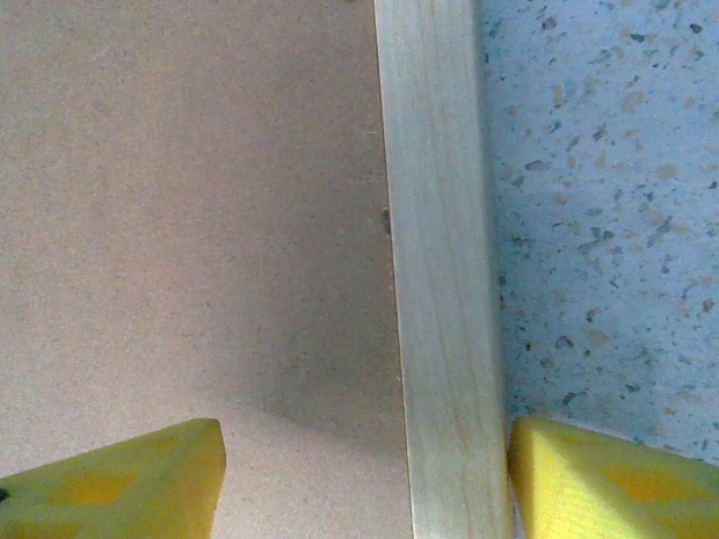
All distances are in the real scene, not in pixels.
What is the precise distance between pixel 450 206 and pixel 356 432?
0.064 metres

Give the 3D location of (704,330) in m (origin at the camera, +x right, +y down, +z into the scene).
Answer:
(0.070, 0.013, 0.092)

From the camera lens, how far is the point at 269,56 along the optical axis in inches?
4.76

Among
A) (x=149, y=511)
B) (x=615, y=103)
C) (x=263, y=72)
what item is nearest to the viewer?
(x=149, y=511)

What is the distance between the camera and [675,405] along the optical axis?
9.4 centimetres

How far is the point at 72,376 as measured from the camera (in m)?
0.141

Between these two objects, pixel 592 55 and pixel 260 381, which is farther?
pixel 260 381

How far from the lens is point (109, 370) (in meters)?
0.138

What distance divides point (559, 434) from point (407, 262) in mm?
44

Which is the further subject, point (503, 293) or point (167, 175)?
point (167, 175)

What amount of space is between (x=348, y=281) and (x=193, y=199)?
0.051 m

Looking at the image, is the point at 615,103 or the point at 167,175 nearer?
the point at 615,103

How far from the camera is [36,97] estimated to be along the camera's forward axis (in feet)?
0.463

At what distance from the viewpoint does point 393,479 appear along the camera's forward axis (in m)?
0.116

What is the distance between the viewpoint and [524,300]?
0.338ft

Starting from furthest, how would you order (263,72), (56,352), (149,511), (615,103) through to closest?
(56,352) > (263,72) > (615,103) > (149,511)

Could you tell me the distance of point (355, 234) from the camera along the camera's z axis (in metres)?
0.117

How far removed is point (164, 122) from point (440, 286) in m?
0.093

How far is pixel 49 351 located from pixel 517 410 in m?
0.141

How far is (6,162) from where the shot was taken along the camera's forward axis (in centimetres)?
14.5

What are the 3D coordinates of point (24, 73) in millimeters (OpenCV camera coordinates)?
(-106, -62, 142)

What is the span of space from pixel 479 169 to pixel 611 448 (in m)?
0.056

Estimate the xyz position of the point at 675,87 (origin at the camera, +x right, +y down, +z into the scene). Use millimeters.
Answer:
(64, -37, 91)
